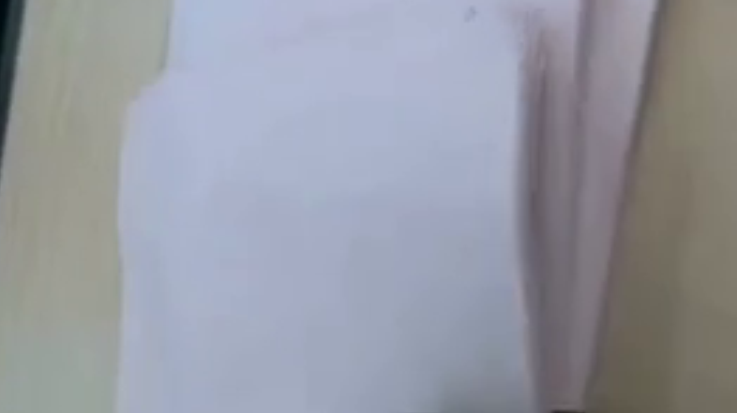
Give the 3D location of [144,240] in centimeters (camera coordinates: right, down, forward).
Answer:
(-3.7, 0.6, 15.1)

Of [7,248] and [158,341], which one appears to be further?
[7,248]

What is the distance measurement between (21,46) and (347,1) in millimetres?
87

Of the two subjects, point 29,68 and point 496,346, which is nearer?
point 496,346

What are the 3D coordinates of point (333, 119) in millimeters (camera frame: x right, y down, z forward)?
(-5, -12, 128)

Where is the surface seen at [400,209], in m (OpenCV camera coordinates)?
(0.004, 0.001, 0.121)

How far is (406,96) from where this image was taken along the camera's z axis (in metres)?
0.122

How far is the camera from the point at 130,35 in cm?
17.2

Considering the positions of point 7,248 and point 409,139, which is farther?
point 7,248

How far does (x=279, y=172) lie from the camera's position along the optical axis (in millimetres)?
132

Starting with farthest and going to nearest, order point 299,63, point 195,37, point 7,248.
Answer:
point 7,248 > point 195,37 > point 299,63

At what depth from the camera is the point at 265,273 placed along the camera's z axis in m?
0.133

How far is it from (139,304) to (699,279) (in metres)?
0.091

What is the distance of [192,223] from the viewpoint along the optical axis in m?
0.142

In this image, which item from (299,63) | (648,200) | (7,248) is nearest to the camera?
(648,200)

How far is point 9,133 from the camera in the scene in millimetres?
188

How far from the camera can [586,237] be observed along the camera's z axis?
0.113m

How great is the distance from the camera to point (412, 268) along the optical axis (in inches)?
4.70

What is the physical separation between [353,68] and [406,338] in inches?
1.48

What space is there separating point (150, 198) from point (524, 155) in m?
0.066

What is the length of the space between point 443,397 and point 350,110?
0.041 meters

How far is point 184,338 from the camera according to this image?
0.468ft
